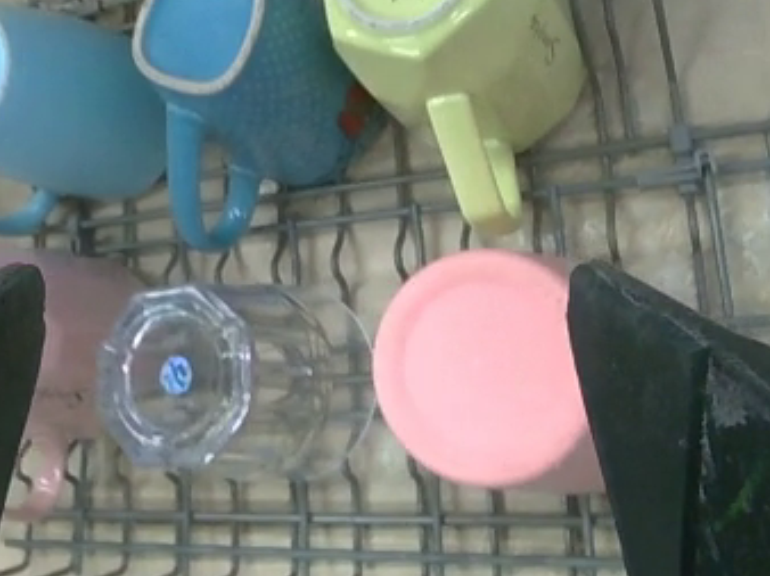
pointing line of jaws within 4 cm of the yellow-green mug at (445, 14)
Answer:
no
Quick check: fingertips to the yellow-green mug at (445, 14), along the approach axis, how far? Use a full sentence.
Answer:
The yellow-green mug at (445, 14) lies ahead of the gripper tips, along the gripper axis, by 13.2 cm.
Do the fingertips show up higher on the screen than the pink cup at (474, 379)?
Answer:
Yes.
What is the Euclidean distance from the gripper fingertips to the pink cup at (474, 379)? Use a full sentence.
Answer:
The pink cup at (474, 379) lies roughly 9.6 cm from the fingertips.
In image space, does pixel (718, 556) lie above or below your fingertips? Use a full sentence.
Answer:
In the 2D image, pixel (718, 556) is below the fingertips.
